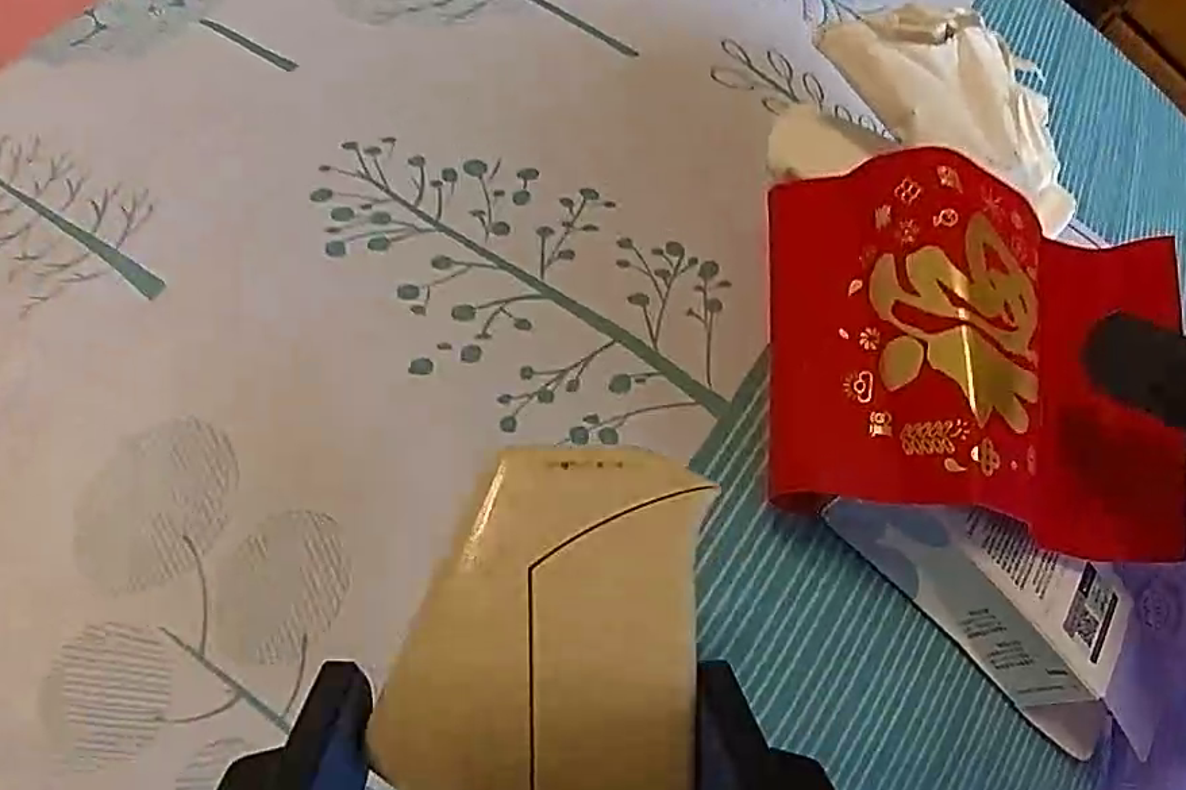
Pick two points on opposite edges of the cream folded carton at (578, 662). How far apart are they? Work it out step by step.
True size ~ 3.9 cm
Opposite edges: (399, 651), (695, 670)
Size in the image = sqrt((695 - 399)**2 + (670 - 651)**2) = 297 px
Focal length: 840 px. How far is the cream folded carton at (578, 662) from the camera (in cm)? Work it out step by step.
Distance from the camera = focal length * true size / size in the image = 840 * 3.9 / 297 = 11.0 cm
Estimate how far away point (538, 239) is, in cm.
21.3
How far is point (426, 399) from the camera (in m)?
0.19
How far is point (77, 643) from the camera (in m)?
0.16
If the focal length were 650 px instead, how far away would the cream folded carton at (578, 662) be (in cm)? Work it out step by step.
Distance from the camera = focal length * true size / size in the image = 650 * 3.9 / 297 = 8.5 cm
